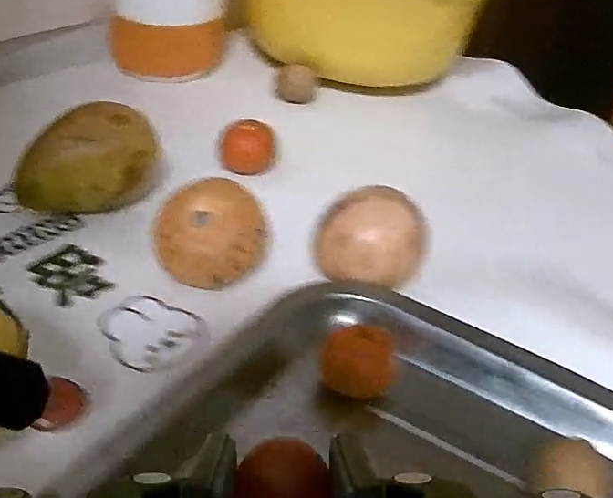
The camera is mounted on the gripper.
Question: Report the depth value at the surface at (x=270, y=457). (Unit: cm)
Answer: 13.1 cm

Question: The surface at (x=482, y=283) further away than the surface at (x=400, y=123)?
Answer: No

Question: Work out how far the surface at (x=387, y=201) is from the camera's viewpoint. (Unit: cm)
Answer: 29.8 cm

